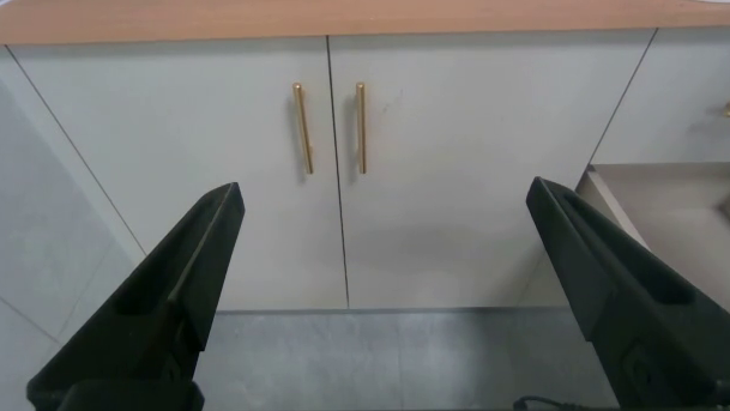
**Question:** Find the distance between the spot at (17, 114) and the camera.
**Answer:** It's 522 millimetres away.

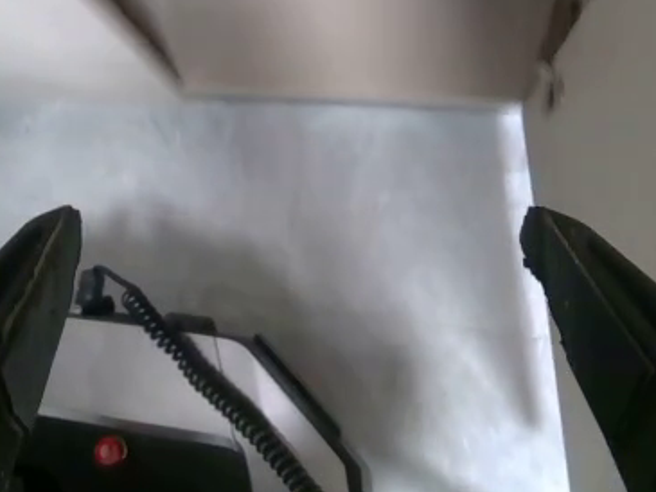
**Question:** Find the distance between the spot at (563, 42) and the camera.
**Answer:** It's 530 millimetres away.

